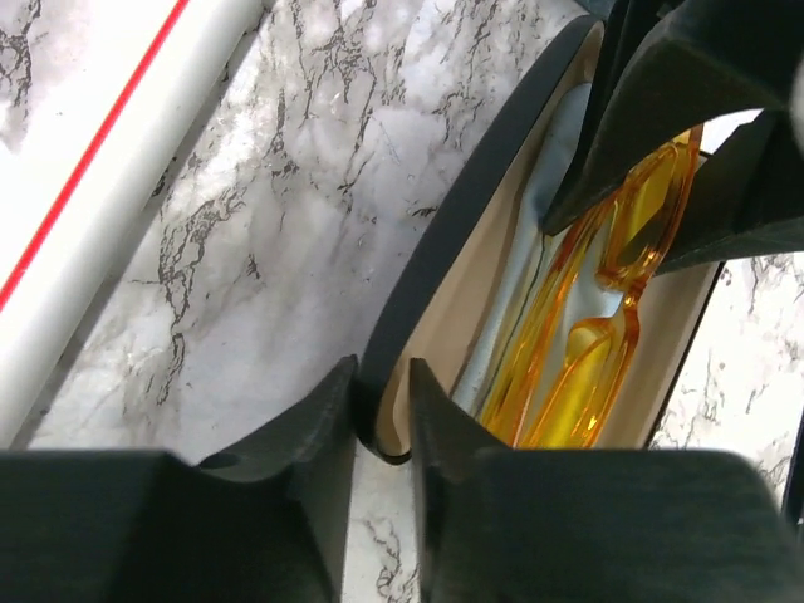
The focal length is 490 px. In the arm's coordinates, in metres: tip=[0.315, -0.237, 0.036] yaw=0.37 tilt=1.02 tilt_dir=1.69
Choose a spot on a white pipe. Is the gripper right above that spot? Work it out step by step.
White pipe: pixel (45, 300)
Spot straight below the gripper: (383, 369)
Gap right in the picture ≈ -0.085 m
Gap up in the picture ≈ 0.017 m
Picture right, in the arm's axes = (cos(yaw), sin(yaw)) = (cos(0.37), sin(0.37)) = (0.932, 0.362)
Picture up, in the arm's axes = (-sin(yaw), cos(yaw)) = (-0.362, 0.932)
Move = gap right × picture right + gap up × picture up = -0.085 × (0.932, 0.362) + 0.017 × (-0.362, 0.932) = (-0.085, -0.015) m
Goal = tip + move = (0.315, -0.237) + (-0.085, -0.015) = (0.230, -0.252) m
Length of the move = √((-0.085)² + (-0.015)²) = 0.086 m
Lined up (within 0.02 m)? 0.086 ≥ 0.02, so no
